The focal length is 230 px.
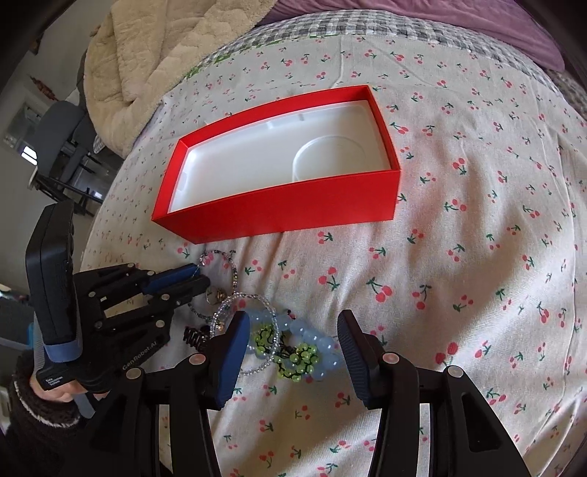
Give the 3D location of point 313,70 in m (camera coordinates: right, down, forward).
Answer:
(0.025, -0.253, 0.226)

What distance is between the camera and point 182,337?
17.7 cm

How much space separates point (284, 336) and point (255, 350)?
2.3 cm

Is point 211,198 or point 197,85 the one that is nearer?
point 211,198

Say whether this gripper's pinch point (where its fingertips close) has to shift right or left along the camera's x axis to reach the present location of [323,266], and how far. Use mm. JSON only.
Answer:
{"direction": "right", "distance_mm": 19}

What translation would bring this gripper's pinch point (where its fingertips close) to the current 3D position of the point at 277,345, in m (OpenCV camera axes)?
(-0.012, 0.020, 0.009)

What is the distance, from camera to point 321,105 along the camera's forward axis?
15.0 cm

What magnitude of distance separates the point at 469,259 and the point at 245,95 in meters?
0.302

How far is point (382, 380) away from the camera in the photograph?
0.067 meters

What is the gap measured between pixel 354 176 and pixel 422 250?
0.072 meters

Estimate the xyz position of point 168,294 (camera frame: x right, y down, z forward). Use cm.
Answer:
(-10.1, 2.9, 16.0)

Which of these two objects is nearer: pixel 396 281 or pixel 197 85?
pixel 396 281

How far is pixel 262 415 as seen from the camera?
0.444ft

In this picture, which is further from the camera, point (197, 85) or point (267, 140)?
point (197, 85)

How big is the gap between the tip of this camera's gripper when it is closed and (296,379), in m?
0.041

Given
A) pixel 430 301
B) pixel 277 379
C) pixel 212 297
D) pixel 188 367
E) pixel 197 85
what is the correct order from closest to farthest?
pixel 188 367 → pixel 430 301 → pixel 277 379 → pixel 212 297 → pixel 197 85

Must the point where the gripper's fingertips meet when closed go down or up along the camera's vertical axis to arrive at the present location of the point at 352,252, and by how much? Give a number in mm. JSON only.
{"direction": "up", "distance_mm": 41}

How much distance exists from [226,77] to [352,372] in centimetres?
42.1

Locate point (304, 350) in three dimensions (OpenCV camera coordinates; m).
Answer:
(0.006, 0.059, 0.137)

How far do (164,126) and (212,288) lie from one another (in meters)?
0.398

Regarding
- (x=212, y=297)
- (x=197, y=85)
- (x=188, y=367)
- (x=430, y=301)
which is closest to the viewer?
(x=188, y=367)

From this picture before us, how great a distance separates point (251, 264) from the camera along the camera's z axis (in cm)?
17.4

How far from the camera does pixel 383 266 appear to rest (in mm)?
143

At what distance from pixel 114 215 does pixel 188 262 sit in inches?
10.43

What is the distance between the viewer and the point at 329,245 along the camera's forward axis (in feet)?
0.522

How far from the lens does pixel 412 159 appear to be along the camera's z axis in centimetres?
15.7

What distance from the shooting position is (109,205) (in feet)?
1.102
